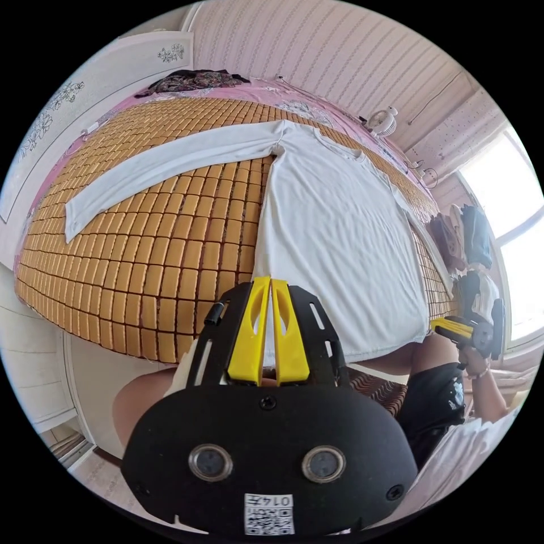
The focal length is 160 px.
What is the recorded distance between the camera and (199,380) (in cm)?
5.5

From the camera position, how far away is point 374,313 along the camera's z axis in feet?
1.026

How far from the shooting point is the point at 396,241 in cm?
43.3

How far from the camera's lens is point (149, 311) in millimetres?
198

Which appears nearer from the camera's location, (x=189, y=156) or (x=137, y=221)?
(x=137, y=221)

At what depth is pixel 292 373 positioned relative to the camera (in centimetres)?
6.0

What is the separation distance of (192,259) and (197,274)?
2.7 cm

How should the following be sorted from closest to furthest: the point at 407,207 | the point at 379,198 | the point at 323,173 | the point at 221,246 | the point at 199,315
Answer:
the point at 199,315
the point at 221,246
the point at 323,173
the point at 379,198
the point at 407,207

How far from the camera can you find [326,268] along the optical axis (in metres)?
0.305

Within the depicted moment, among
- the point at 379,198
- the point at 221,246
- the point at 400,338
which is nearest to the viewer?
the point at 221,246

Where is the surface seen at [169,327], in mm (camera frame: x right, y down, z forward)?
(-155, 76, 202)

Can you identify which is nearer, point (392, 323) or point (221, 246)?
point (221, 246)

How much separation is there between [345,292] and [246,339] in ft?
0.913

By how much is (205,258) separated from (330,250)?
245 millimetres

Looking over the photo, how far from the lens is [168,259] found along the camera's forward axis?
0.226m

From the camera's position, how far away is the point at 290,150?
384 mm

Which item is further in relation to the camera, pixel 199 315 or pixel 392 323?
pixel 392 323

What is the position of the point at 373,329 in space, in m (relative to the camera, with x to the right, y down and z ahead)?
(0.221, 0.116, 0.301)

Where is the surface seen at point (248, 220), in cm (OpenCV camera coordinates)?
(-4.6, -10.6, 28.7)

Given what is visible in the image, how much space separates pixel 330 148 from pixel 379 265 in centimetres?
49.9

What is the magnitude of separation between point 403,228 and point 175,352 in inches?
30.48

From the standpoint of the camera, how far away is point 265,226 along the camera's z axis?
285mm

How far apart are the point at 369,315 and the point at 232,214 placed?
0.352m
